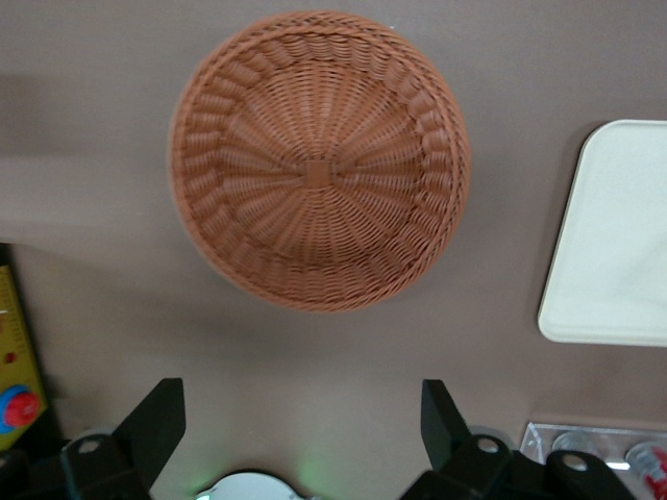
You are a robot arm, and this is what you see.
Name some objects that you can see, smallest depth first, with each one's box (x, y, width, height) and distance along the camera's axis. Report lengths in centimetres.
1. brown wicker basket: [171, 11, 299, 300]; 43.2 cm
2. white plastic tray: [539, 120, 128, 227]; 48.2 cm
3. yellow emergency stop box: [0, 265, 47, 185]; 52.2 cm

